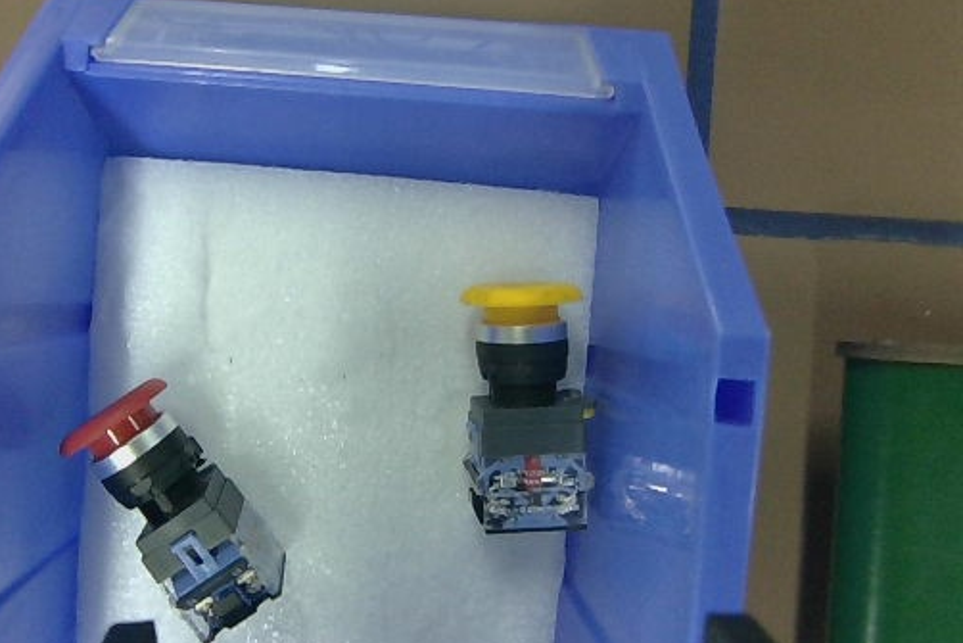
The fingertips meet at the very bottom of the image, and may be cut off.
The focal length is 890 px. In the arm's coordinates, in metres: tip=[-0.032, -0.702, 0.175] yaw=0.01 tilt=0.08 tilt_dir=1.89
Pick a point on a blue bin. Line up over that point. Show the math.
Blue bin: at (492, 104)
Going straight down, the gripper lands at: (402, 475)
Error right in the picture ≈ 0.026 m
Error up in the picture ≈ 0.118 m
Picture right, in the arm's axes = (cos(yaw), sin(yaw)) = (cos(0.01), sin(0.01)) = (1.000, 0.010)
Picture up, in the arm's axes = (-sin(yaw), cos(yaw)) = (-0.010, 1.000)
Move = error right × picture right + error up × picture up = 0.026 × (1.000, 0.010) + 0.118 × (-0.010, 1.000) = (0.025, 0.118) m
New position = tip + move = (-0.032, -0.702) + (0.025, 0.118) = (-0.007, -0.584) m
Distance to move = √(0.025² + 0.118²) = 0.121 m
Lined up to begin with (within 0.02 m)? 0.121 ≥ 0.02, so no
